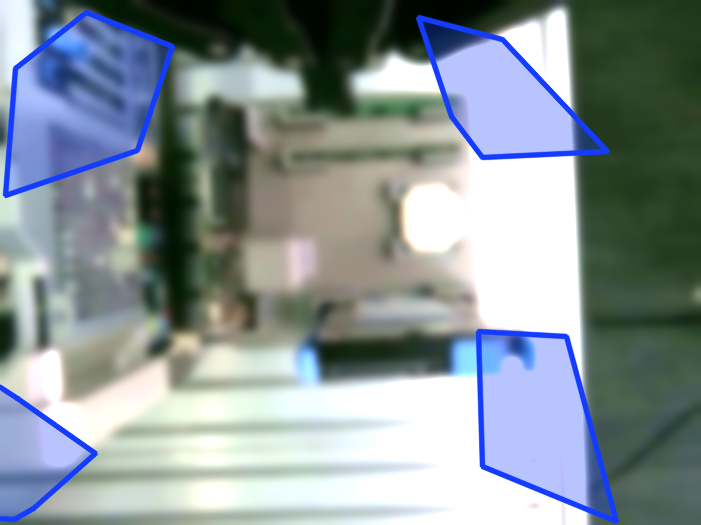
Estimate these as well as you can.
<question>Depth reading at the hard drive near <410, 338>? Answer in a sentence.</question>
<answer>The camera sees the hard drive near <410, 338> at a depth of 21.7 centimeters.</answer>
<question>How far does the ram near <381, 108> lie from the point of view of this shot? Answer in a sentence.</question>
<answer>The camera sees the ram near <381, 108> at a depth of 34.7 centimeters.</answer>
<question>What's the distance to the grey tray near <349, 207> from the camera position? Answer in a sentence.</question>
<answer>The distance between the lens and the grey tray near <349, 207> is 36.3 centimeters.</answer>
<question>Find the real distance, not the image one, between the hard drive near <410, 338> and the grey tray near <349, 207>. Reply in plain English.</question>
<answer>Straight-line distance, the hard drive near <410, 338> to the grey tray near <349, 207>: 17.1 centimeters.</answer>
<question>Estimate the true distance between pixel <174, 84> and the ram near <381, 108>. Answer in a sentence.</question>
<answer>Taking depth into account, pixel <174, 84> and the ram near <381, 108> are 18.1 centimeters apart.</answer>
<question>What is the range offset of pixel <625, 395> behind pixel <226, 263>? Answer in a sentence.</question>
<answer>Measured from the camera, pixel <625, 395> sits behind pixel <226, 263> by 93.9 centimeters.</answer>
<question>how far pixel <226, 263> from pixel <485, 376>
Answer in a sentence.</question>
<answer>From pixel <226, 263> to pixel <485, 376> it is 19.1 centimeters.</answer>
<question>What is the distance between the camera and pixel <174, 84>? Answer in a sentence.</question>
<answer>Pixel <174, 84> is at a depth of 36.9 centimeters.</answer>
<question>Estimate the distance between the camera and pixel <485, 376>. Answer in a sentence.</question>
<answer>Judging by eye, pixel <485, 376> is 21.2 centimeters from the camera.</answer>
